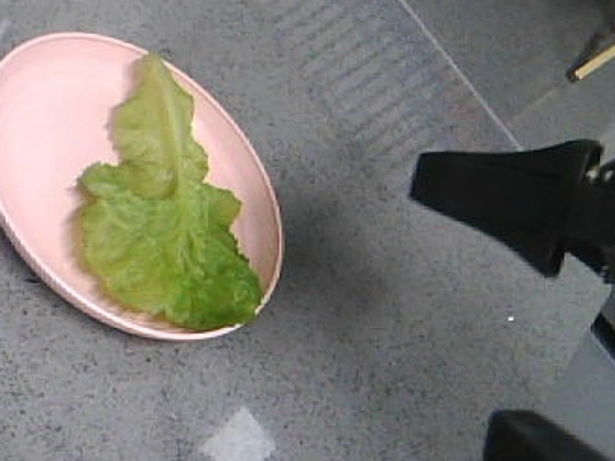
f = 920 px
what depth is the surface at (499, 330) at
approx. 73.0 centimetres
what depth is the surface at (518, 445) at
approx. 11.1 centimetres
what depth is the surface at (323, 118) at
approx. 72.0 centimetres
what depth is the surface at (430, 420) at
approx. 62.1 centimetres
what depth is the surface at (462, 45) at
approx. 94.7 centimetres
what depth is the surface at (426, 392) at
approx. 63.4 centimetres
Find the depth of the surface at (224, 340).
approx. 53.3 centimetres
